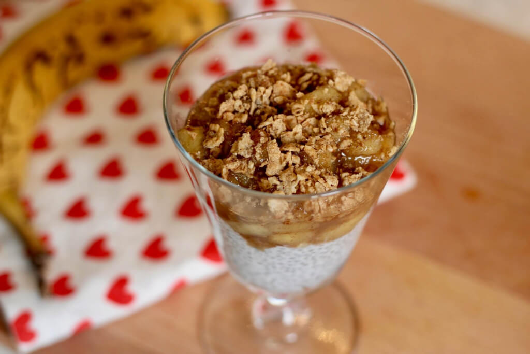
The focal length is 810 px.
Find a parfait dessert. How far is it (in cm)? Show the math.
Pixel: (288, 165)
Edge pixels: (283, 295), (293, 65)
Size in the image = √((293 − 283)² + (295 − 65)²) = 230 px
Real size ≈ 7.3 cm
Distance from the camera = focal length × real size / size in the image = 810 × 7.3 / 230 = 25.7 cm
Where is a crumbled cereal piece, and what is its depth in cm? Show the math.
Pixel: (273, 158)
Edge pixels: (273, 140), (273, 175)
Size in the image = 175 − 140 = 35 px
Real size ≈ 1.1 cm
Distance from the camera = focal length × real size / size in the image = 810 × 1.1 / 35 = 25.5 cm
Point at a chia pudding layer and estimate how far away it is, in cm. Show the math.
Pixel: (285, 262)
Edge pixels: (227, 264), (347, 258)
Size in the image = √((347 − 227)² + (264 − 258)²) = 120 px
Real size ≈ 4.1 cm
Distance from the camera = focal length × real size / size in the image = 810 × 4.1 / 120 = 27.7 cm
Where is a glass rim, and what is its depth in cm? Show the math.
Pixel: (310, 16)
Edge pixels: (162, 103), (416, 99)
Size in the image = √((416 − 162)² + (103 − 99)²) = 254 px
Real size ≈ 8.3 cm
Distance from the camera = focal length × real size / size in the image = 810 × 8.3 / 254 = 26.5 cm
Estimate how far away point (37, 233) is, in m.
0.349
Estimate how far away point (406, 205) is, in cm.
36.1
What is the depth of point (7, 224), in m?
0.354
